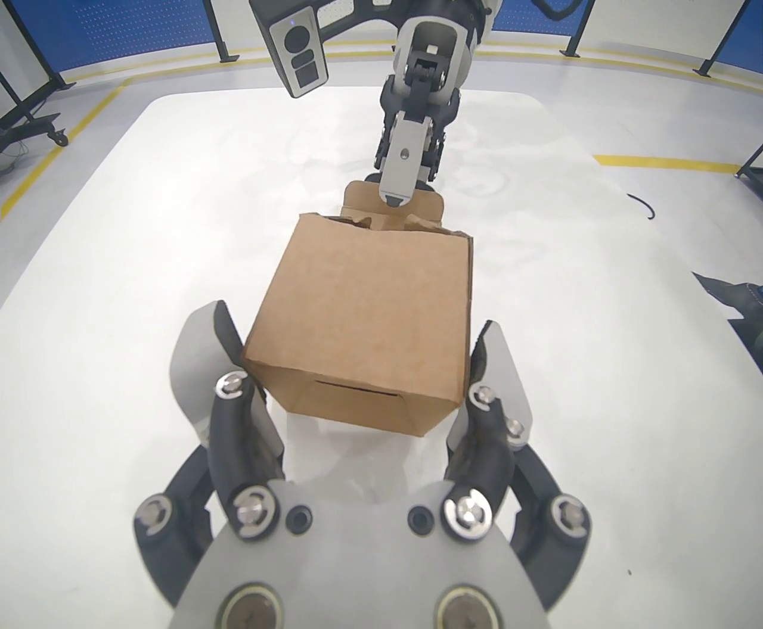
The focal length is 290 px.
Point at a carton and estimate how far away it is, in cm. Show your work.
Pixel: (363, 316)
Endpoints: (259, 310), (469, 340)
Apparent size = sqrt((469 - 259)^2 + (340 - 310)^2) = 212 px
Actual size: about 7.6 cm
Distance from the camera = focal length * actual size / apparent size = 290 * 7.6 / 212 = 10.4 cm
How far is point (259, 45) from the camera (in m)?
2.182
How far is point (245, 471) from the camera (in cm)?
6.5
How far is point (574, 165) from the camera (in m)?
0.321
